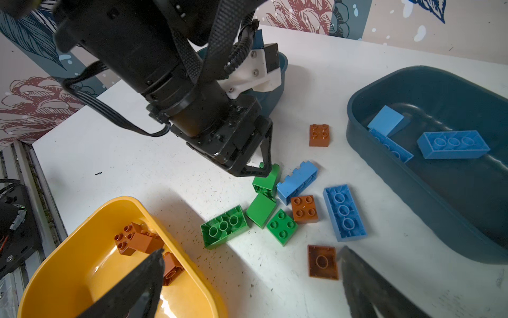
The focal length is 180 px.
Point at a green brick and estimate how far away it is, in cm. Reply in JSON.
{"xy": [221, 229], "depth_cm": 25.2}
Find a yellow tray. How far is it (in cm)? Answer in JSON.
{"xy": [85, 266], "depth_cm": 26.5}
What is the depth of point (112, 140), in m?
0.434
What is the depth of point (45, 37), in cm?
48.3
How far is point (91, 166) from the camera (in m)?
0.403
